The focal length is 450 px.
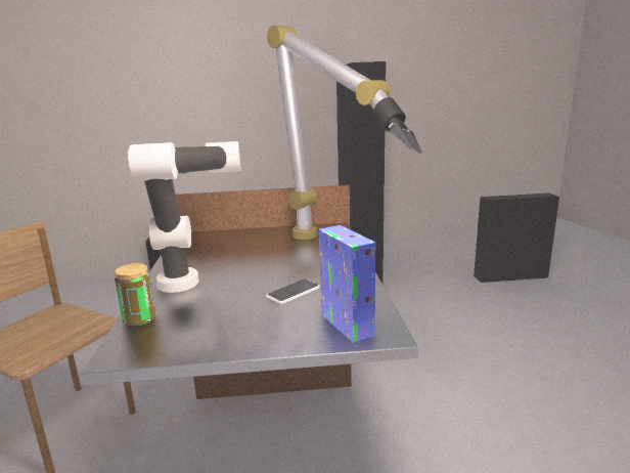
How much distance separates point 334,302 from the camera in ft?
3.38

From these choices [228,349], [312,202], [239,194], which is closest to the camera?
[228,349]

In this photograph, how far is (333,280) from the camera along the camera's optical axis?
1.02 m

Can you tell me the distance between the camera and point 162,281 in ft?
4.14

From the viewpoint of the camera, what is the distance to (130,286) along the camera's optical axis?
3.450 feet

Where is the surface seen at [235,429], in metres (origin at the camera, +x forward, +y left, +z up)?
(1.877, 0.333, -0.810)

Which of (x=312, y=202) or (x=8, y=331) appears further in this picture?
(x=8, y=331)

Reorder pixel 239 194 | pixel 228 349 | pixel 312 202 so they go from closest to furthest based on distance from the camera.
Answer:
pixel 228 349 → pixel 312 202 → pixel 239 194

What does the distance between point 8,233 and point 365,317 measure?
159.0cm

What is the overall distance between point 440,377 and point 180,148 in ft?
5.42

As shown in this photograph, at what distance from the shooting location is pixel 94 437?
185.7 centimetres

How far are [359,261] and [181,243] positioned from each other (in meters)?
0.56

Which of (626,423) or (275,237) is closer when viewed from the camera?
(275,237)

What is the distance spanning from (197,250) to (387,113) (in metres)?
0.81

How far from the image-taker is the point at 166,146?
1093 mm

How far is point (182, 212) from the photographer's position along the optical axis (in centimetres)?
179.3

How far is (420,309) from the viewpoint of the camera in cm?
282.8

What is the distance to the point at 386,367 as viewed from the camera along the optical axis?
2262mm

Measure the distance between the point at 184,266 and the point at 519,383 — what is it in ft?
5.50

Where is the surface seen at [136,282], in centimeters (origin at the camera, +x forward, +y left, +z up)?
(105.5, 42.3, -10.8)

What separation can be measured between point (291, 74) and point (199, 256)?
0.71 m

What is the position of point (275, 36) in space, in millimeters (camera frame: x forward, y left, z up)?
(1510, 133, 676)
